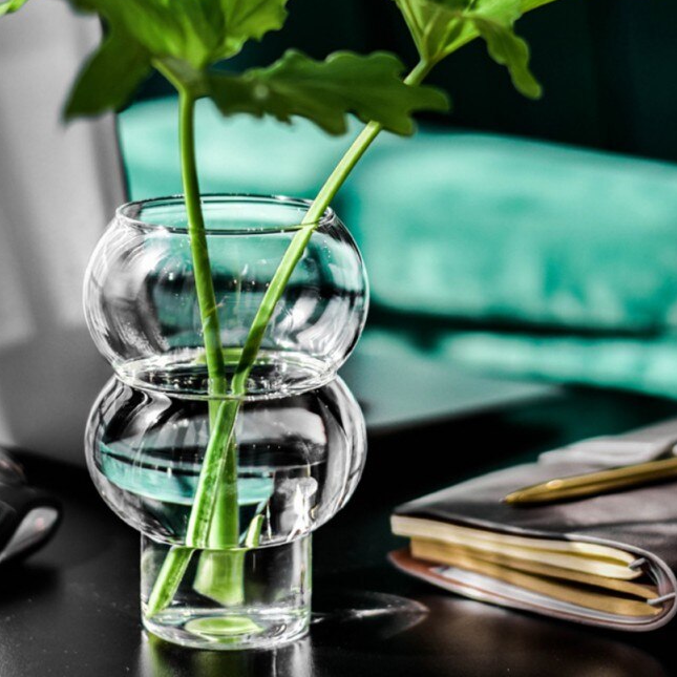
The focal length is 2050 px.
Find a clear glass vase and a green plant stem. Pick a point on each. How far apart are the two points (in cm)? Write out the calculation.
Clear glass vase: pixel (246, 429), depth ≈ 76.9 cm
Green plant stem: pixel (248, 362), depth ≈ 76.7 cm
Offset across the image ≈ 2.5 cm
Depth offset = 76.9 - 76.7 = 0.2 cm
Straight-line distance = √(offset across the image² + depth offset²) = √(2.5² + 0.2²) = 2.5 cm
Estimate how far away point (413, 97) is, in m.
0.69
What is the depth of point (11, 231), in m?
1.02
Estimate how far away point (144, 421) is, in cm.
78.4
